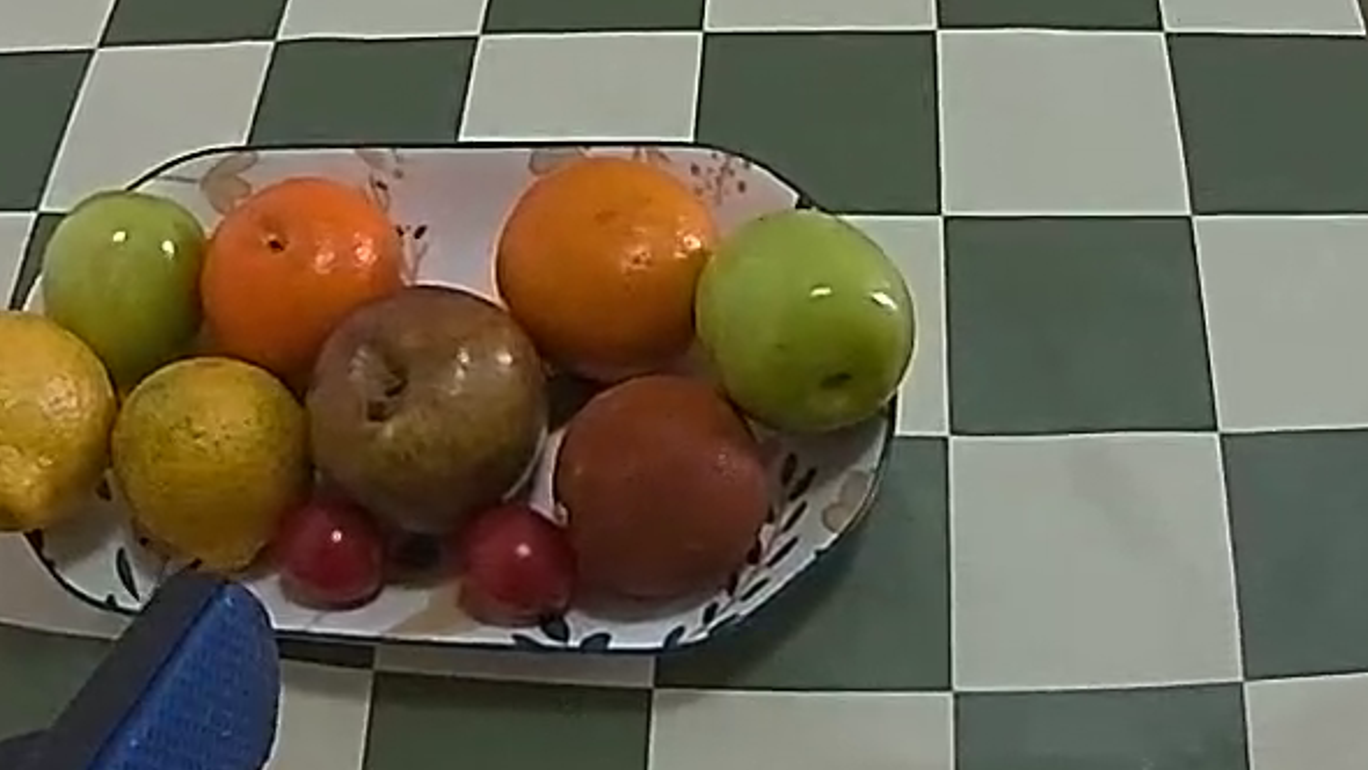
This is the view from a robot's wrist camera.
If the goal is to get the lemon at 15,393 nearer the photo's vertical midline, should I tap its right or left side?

Left

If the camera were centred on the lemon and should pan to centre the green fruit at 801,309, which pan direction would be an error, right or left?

Left

